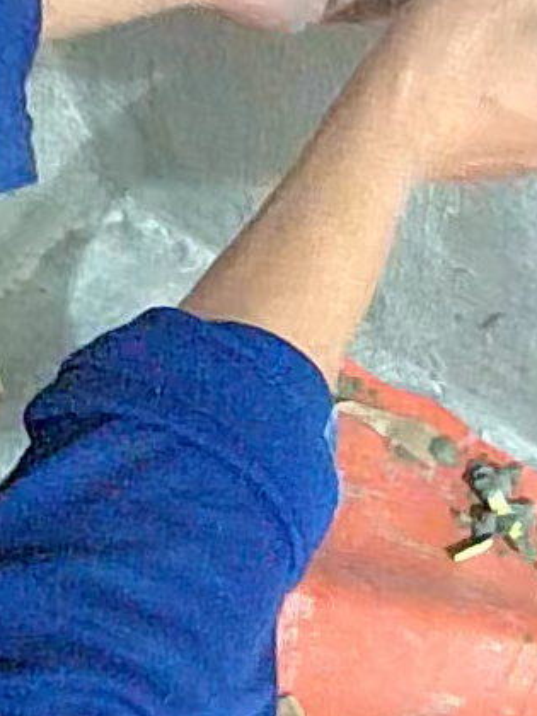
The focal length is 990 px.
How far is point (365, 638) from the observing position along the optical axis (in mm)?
596

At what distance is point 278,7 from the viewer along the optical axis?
1.300 feet

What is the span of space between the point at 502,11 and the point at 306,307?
128mm

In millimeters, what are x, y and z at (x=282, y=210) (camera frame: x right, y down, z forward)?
(5, -44, 316)

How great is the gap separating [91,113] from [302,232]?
52.9cm

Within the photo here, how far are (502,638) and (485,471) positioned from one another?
12.8cm

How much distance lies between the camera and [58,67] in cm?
74.8

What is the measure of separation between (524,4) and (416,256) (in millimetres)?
285

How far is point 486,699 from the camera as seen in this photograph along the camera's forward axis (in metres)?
0.57

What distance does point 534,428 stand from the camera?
2.185ft

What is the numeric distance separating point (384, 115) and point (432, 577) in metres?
0.37

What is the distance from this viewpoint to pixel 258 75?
66.3 cm

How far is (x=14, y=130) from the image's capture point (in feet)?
1.22

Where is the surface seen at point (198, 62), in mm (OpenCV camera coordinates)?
(-42, -184, 671)

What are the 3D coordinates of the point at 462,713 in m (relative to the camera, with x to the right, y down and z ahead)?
(0.119, 0.217, 0.572)

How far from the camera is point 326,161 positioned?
32.3 centimetres

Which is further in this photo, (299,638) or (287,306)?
(299,638)

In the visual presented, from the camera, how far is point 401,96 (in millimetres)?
332

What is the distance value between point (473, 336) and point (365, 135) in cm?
33.8
